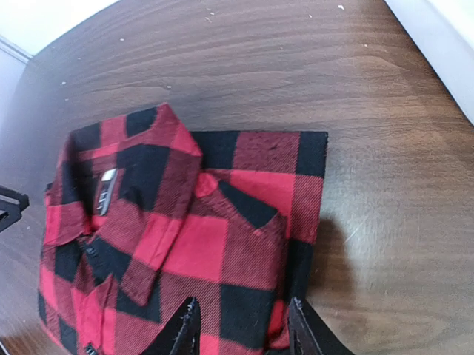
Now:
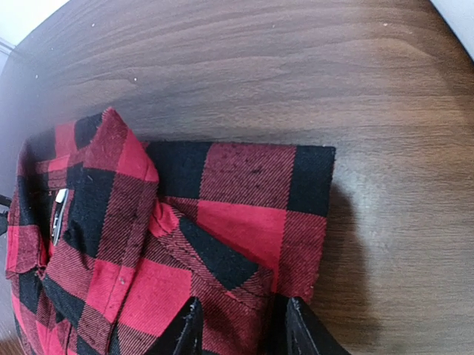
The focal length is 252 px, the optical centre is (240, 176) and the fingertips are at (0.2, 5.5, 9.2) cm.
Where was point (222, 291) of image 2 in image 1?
[250, 231]
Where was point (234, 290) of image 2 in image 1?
[259, 229]
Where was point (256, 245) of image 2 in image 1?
[274, 200]
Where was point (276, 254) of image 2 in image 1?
[288, 206]
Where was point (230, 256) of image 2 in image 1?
[257, 204]
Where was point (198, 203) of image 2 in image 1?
[231, 172]
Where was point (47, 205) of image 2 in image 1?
[90, 187]
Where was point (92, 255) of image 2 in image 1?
[148, 210]
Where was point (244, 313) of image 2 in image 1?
[267, 247]
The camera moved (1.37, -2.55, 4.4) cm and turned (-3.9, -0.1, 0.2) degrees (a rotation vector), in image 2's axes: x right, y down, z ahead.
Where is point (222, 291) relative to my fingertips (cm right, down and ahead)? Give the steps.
Same point in image 1: (250, 231)
Lens distortion: too large to triangulate
Depth ≈ 9.4 cm
Right of the camera ≈ -0.7 cm
Down from the camera ≈ 4.7 cm
From the fingertips = (right, down, depth) − fingertips = (-0.7, 4.7, 9.4) − (0.2, 5.5, 9.2) = (-0.9, -0.8, 0.2) cm
Between the fingers? maybe
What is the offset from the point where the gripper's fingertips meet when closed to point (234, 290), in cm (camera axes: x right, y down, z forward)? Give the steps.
Same point in image 1: (259, 229)
Lens distortion: too large to triangulate
Depth ≈ 9.4 cm
Right of the camera ≈ -0.3 cm
Down from the camera ≈ 4.6 cm
From the fingertips = (right, down, depth) − fingertips = (-0.3, 4.6, 9.4) − (0.2, 5.5, 9.2) = (-0.5, -0.9, 0.2) cm
Between the fingers? yes
